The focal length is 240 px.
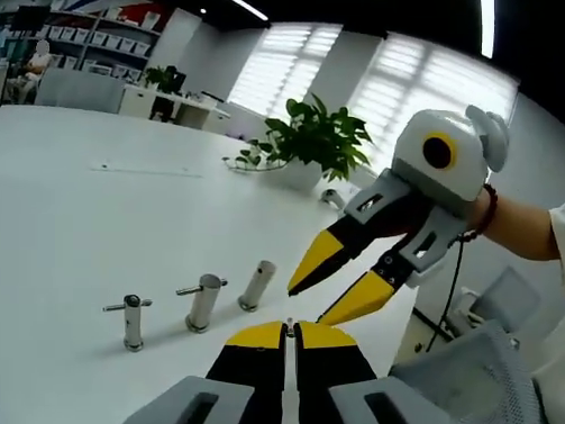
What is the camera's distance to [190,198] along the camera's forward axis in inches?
17.74

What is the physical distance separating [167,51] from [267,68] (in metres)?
2.382

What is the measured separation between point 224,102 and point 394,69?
2834mm

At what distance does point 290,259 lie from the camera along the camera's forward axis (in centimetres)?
42.3

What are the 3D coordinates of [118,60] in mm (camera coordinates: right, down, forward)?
(-3177, -2955, 3061)

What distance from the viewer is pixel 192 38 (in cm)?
391.4

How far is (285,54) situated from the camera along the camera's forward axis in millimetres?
3163

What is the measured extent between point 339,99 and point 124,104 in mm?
2524

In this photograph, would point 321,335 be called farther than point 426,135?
No

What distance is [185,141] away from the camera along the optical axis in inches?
32.78

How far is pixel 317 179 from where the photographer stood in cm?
89.7

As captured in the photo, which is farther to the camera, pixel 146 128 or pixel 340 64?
pixel 340 64

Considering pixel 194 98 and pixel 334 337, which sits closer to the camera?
pixel 334 337

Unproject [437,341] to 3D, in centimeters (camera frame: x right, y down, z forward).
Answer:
(142.8, 118.3, 160.7)

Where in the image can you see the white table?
(46,204)

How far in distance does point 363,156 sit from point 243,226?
0.528m

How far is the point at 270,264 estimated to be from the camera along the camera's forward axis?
258 millimetres

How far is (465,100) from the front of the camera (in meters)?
1.650
